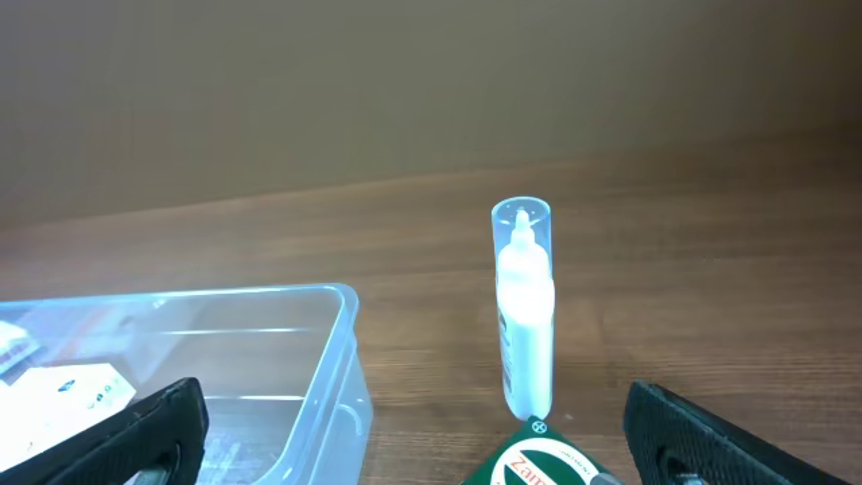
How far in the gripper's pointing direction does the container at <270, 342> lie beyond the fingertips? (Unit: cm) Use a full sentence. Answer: The approach-axis offset between the TCP and the container at <270, 342> is 17.0 cm.
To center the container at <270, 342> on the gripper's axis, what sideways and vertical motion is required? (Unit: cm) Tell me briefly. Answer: You'd move 10.8 cm left and 11.6 cm down.
